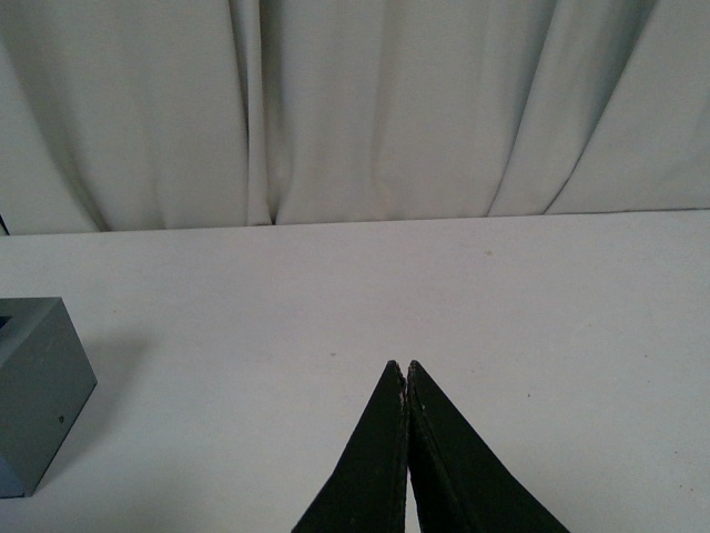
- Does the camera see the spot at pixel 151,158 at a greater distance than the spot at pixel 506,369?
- Yes
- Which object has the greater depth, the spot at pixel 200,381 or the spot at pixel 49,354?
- The spot at pixel 200,381
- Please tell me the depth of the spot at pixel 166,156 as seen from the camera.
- ~20.1 in
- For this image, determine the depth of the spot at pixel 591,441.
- ~12.0 in
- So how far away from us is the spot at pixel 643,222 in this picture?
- ~23.9 in
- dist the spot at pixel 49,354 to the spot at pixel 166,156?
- ~11.6 in
